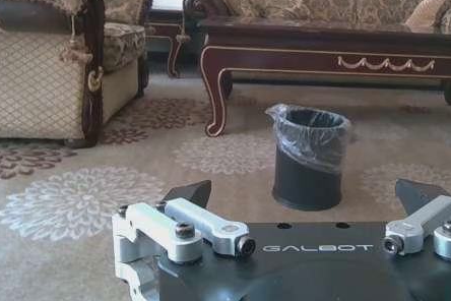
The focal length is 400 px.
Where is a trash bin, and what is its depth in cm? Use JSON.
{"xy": [310, 135], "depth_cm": 115.0}
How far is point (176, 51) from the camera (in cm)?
292.7
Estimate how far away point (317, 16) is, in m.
3.38
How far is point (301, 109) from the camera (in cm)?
135.1
